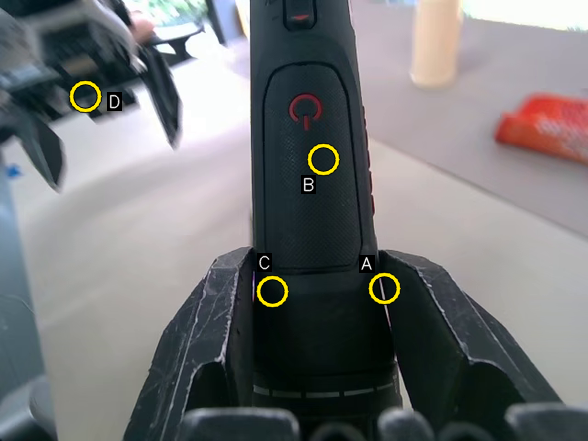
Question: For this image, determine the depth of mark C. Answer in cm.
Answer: about 8.7 cm

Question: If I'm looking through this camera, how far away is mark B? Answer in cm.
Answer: about 9.1 cm

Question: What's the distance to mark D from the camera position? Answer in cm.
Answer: about 24.0 cm

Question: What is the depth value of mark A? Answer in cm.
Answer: about 9.0 cm

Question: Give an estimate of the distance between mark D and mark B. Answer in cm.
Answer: about 22.3 cm

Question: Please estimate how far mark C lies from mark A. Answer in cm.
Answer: about 2.8 cm

